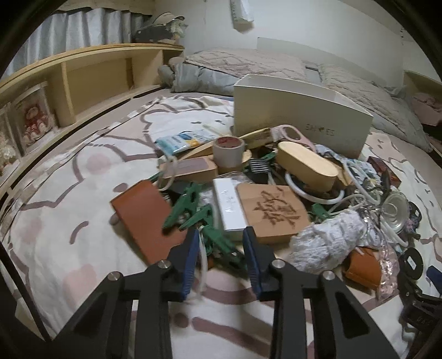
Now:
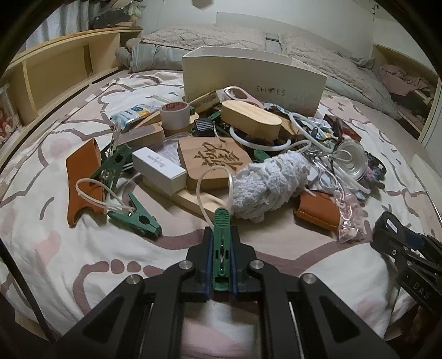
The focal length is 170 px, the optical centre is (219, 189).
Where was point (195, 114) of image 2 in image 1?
[247, 151]
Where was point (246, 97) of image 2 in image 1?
[299, 137]
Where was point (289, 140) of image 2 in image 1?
[342, 191]
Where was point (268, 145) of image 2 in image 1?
[324, 198]
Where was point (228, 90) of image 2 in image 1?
[282, 129]
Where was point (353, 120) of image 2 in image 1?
[392, 159]
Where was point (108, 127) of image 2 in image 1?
[152, 151]
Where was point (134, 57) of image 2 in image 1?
[177, 76]
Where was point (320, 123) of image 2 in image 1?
[366, 168]
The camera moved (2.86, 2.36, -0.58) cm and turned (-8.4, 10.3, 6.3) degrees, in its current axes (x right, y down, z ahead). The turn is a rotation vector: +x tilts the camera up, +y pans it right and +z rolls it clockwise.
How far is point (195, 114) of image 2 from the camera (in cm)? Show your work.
Same point in image 1: (247, 151)
Lens distortion: too large to triangulate
Depth ≈ 25.9 cm
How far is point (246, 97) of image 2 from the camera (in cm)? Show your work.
Same point in image 1: (299, 137)
Lens distortion: too large to triangulate
Depth ≈ 25.0 cm
